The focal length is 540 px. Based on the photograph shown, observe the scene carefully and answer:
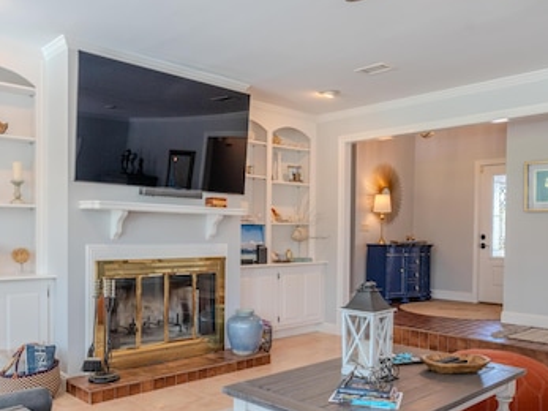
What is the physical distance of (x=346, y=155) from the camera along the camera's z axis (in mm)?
6093

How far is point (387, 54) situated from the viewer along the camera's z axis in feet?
13.8

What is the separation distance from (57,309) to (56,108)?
151 centimetres

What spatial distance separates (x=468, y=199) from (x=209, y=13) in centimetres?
551

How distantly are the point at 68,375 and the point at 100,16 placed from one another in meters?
2.55

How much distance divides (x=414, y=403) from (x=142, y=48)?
3223mm

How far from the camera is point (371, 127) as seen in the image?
19.0ft

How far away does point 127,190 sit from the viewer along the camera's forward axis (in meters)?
4.30

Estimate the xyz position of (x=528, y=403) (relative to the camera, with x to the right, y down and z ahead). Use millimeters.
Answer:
(1427, 1115, 2957)

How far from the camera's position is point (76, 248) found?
397 centimetres

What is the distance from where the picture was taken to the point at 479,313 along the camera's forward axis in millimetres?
6611

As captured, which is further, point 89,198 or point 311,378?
point 89,198

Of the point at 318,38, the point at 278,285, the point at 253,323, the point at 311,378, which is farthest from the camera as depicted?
the point at 278,285

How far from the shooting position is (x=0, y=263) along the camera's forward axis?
13.5ft

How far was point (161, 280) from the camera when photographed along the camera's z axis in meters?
4.46

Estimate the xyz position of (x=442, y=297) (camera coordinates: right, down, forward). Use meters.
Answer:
(2.52, 1.39, 7.95)

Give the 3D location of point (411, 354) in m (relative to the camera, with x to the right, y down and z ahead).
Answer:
(0.74, 0.81, 2.85)

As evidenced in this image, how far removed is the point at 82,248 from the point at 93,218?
0.80ft

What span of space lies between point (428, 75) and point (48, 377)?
381 centimetres

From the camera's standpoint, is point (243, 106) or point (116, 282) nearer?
point (116, 282)

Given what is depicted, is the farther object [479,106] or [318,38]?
[479,106]

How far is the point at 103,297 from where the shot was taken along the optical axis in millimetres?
3996

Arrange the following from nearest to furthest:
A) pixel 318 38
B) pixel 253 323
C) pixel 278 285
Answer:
pixel 318 38 → pixel 253 323 → pixel 278 285
